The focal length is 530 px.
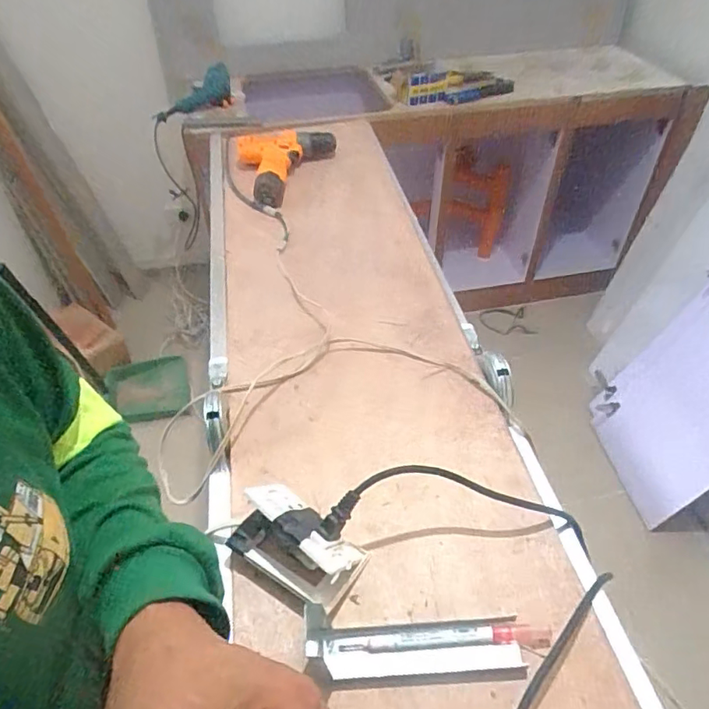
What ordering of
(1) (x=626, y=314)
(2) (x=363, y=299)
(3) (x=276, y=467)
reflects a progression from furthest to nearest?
1. (1) (x=626, y=314)
2. (2) (x=363, y=299)
3. (3) (x=276, y=467)

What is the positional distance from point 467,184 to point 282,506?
169.0 cm

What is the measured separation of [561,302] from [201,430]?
4.570ft

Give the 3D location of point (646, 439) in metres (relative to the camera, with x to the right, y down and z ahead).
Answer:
(0.833, 0.241, 1.512)

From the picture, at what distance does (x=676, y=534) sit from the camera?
1.465 m

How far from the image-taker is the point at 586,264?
6.486ft

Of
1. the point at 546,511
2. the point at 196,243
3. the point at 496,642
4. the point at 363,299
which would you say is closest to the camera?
the point at 496,642

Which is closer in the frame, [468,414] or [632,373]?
[468,414]

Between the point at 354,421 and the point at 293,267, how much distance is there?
29.3 cm

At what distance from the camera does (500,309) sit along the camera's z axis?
2.062 m

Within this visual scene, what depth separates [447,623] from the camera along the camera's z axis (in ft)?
1.445

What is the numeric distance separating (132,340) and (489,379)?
5.920ft

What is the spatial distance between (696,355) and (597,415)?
333mm

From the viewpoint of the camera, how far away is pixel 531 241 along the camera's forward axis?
2.081 m

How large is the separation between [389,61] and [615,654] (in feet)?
5.316

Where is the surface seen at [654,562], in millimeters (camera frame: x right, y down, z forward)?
(844, 585, 1492)

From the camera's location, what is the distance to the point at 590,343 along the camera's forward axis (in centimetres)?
187.3

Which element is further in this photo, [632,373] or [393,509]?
[632,373]

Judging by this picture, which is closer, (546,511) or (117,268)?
(546,511)

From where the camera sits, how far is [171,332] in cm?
206.1

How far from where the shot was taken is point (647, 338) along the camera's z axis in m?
1.577

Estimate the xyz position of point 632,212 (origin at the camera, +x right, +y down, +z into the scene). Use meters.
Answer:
(0.957, -0.490, 1.826)

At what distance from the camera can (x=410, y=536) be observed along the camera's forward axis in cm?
50.5
